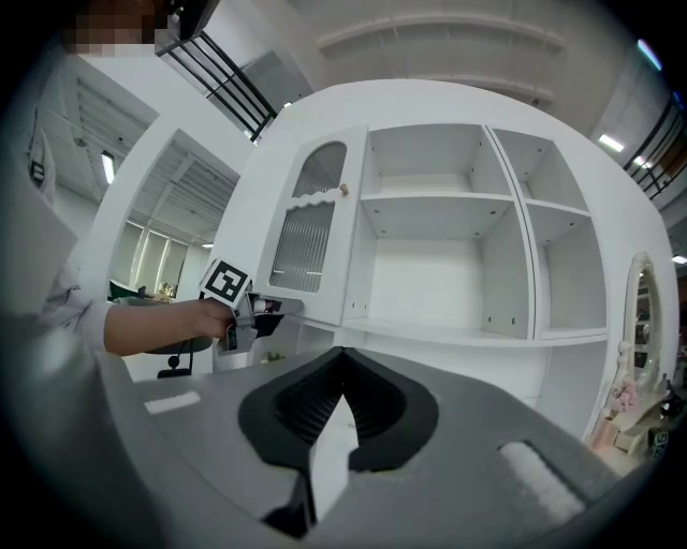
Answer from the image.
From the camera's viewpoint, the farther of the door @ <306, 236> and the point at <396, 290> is the point at <396, 290>.
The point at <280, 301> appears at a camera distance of 287 millimetres.
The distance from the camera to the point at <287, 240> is 454 millimetres.
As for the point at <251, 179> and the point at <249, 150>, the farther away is the point at <249, 150>.
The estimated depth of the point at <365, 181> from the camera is 429 millimetres.
